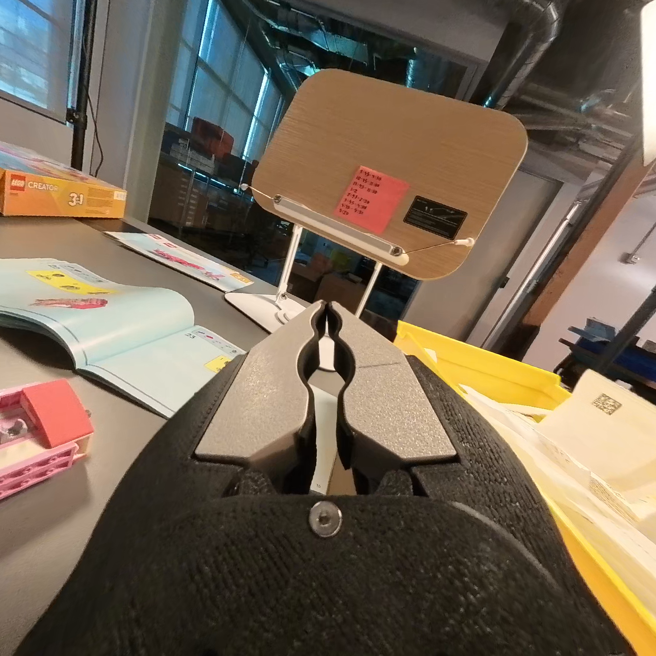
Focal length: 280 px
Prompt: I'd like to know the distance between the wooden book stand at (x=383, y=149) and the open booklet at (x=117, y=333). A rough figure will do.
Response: about 39 cm

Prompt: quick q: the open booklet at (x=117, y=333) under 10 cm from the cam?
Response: no

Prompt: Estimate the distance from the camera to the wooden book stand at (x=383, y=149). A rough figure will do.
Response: about 38 cm

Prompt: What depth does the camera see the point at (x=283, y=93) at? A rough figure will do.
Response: about 499 cm

